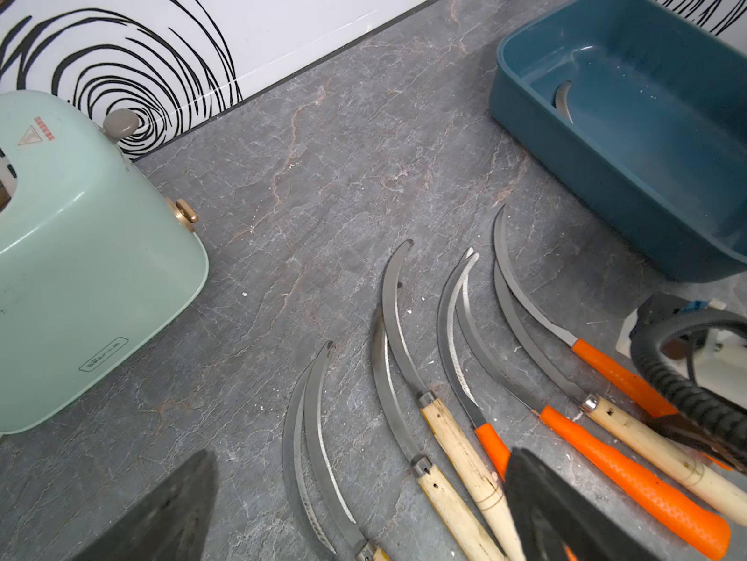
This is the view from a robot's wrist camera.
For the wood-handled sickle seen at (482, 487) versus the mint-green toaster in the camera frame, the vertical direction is down.
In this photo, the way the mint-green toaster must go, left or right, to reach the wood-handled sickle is right.
